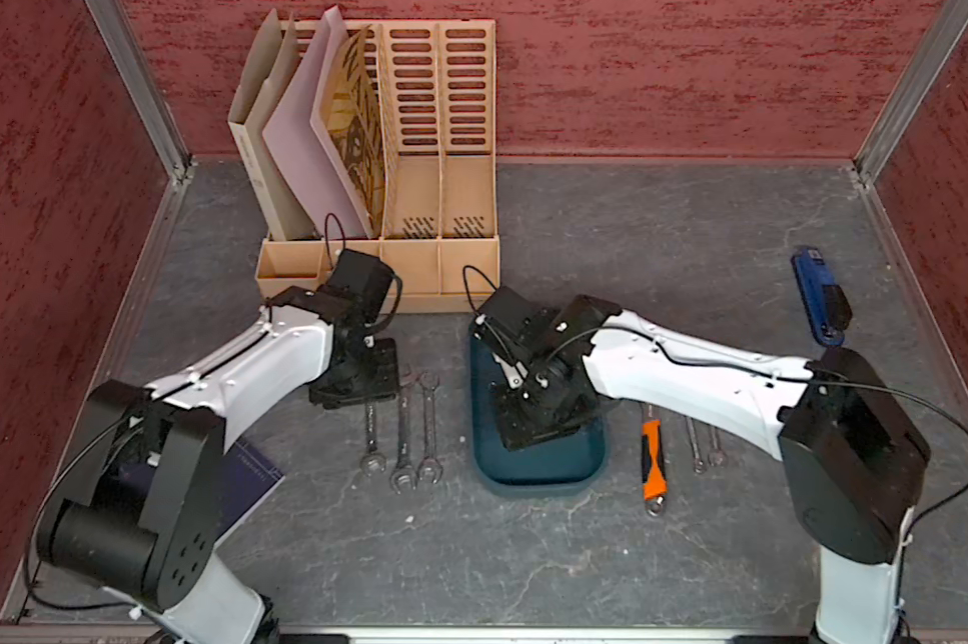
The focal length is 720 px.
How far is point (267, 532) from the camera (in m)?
0.848
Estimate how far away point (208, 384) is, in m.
0.517
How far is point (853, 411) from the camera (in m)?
0.535
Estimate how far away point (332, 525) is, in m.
0.853
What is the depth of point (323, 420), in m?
0.939
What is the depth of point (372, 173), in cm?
106.7
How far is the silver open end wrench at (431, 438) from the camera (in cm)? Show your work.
True size ≈ 11.2 cm
Edge pixels: (431, 394), (431, 483)
Size in pixels = 483 − 394 = 89 px
Distance = focal length × true size ÷ size in pixels = 720 × 11.2 ÷ 89 = 90.6 cm
